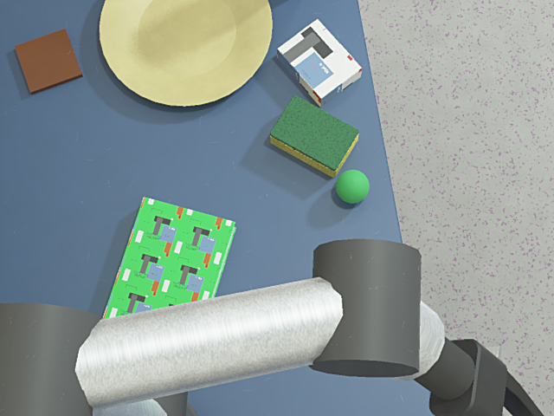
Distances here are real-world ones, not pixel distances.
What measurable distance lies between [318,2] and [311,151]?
233 mm

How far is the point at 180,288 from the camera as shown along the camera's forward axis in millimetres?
1385

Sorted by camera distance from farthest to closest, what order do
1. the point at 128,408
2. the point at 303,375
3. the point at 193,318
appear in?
1. the point at 303,375
2. the point at 128,408
3. the point at 193,318

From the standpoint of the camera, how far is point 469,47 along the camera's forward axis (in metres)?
2.54

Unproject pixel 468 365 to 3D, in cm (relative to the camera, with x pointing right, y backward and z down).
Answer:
(17.2, -99.0, 14.1)

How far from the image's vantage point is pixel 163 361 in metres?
0.85

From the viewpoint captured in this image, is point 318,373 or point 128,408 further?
point 318,373

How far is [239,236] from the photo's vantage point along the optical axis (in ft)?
4.69

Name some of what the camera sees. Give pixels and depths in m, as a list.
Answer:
- ball [352, 186]: 1.404 m
- tile [48, 61]: 1.496 m

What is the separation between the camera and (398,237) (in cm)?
142.7

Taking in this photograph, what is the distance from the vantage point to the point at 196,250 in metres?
1.40

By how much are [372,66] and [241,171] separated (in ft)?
3.73

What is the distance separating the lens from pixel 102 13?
1.50 m

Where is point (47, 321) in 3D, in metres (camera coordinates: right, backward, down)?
(-0.171, -0.825, 0.084)

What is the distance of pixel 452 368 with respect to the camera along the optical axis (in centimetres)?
97.1

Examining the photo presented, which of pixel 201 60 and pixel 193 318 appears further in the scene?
pixel 201 60

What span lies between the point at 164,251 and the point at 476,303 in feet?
3.70

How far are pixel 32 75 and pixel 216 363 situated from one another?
755 mm
